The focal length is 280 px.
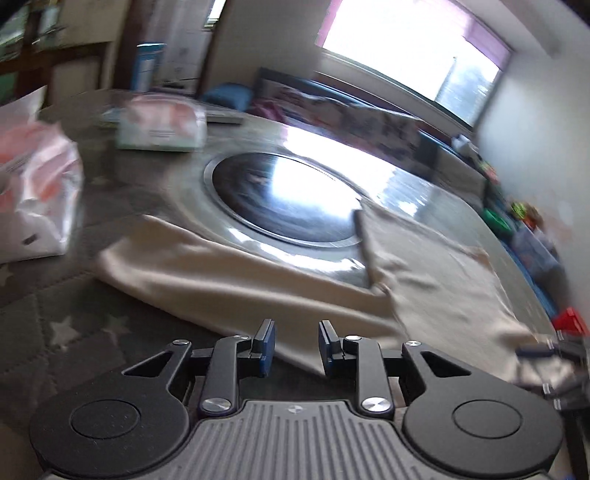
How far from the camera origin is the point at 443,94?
2.361m

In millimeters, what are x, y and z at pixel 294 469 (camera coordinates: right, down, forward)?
(0, 39, 40)

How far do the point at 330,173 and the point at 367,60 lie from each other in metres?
2.615

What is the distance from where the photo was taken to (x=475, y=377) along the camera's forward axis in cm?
6.2

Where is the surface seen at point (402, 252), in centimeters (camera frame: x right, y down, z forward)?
(13.6, -0.9, 33.3)

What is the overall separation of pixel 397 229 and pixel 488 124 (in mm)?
3258

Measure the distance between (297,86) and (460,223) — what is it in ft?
5.301

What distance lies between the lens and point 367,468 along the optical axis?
39 mm

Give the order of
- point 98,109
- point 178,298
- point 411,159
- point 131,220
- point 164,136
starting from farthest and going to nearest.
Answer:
point 411,159, point 98,109, point 164,136, point 131,220, point 178,298

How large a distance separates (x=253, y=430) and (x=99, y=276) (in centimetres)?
17.5

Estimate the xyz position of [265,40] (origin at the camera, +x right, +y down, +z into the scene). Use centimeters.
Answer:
(-22.2, -156.1, 148.9)

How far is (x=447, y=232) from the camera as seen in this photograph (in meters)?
0.472

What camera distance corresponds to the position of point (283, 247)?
27.0 cm

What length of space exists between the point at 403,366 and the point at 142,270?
18.1 centimetres

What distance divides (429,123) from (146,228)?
3.138 meters

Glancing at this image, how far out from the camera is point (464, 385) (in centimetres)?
6.0

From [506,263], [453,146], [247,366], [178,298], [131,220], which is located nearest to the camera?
[247,366]

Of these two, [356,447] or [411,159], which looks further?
[411,159]

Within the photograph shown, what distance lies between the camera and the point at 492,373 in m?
0.223

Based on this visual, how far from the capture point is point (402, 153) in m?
1.859

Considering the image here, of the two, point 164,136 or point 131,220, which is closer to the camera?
point 131,220

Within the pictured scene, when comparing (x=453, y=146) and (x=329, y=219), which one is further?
(x=453, y=146)

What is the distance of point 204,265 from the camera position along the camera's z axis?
205 millimetres
